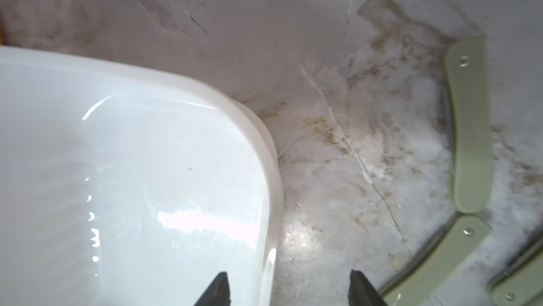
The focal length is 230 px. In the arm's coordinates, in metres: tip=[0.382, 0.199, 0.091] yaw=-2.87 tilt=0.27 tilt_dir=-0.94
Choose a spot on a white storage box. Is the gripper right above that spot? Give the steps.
White storage box: pixel (273, 180)
Where the gripper would land: (302, 206)
Error right in the image ≈ -0.007 m
Error up in the image ≈ 0.040 m
Image right, in the arm's axes = (cos(yaw), sin(yaw)) = (cos(-2.87), sin(-2.87)) = (-0.963, -0.268)
Image up, in the arm's axes = (-sin(yaw), cos(yaw)) = (0.268, -0.963)
Move = error right · image right + error up · image up = -0.007 · (-0.963, -0.268) + 0.040 · (0.268, -0.963) = (0.017, -0.037) m
Target = tip + move = (0.382, 0.199) + (0.017, -0.037) = (0.399, 0.162) m
Distance to move = √(0.017² + (-0.037)²) = 0.041 m
Lined up (within 0.02 m)? 0.041 ≥ 0.02, so no
